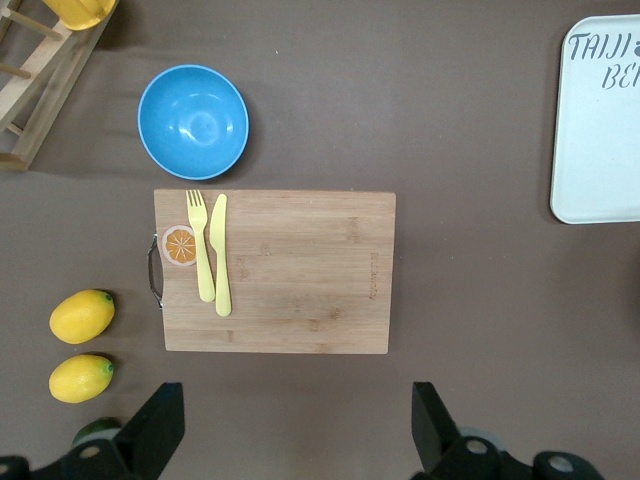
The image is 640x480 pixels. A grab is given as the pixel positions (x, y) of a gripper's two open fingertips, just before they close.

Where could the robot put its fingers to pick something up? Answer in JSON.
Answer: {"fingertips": [[60, 353], [107, 396]]}

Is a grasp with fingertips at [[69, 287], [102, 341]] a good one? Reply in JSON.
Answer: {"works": true}

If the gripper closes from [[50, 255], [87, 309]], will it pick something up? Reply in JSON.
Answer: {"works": false, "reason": "finger_hits_object"}

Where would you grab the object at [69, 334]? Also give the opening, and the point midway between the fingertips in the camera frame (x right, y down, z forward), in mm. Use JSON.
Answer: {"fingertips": [[67, 289], [105, 338]], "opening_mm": 84, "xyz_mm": [-329, 97, 535]}

